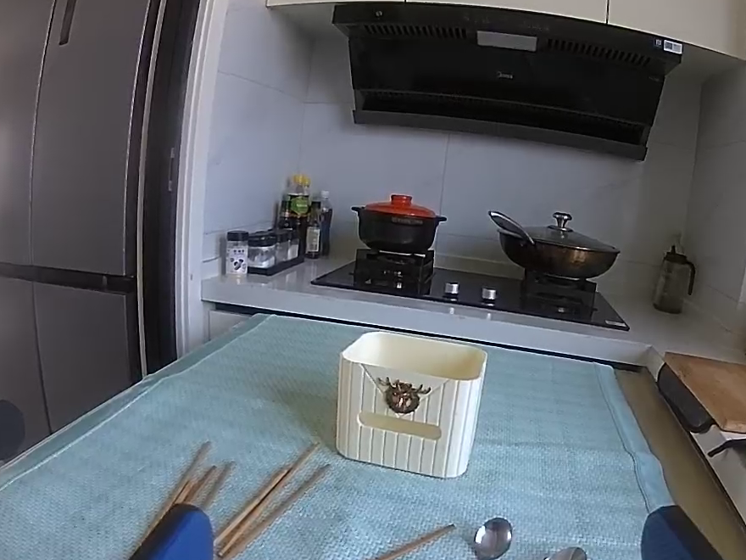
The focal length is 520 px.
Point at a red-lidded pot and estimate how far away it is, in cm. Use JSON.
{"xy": [402, 226], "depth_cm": 130.2}
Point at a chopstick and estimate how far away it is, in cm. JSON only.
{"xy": [444, 529], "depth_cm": 51.0}
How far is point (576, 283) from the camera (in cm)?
127.2
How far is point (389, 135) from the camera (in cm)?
155.8
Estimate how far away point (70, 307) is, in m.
1.19
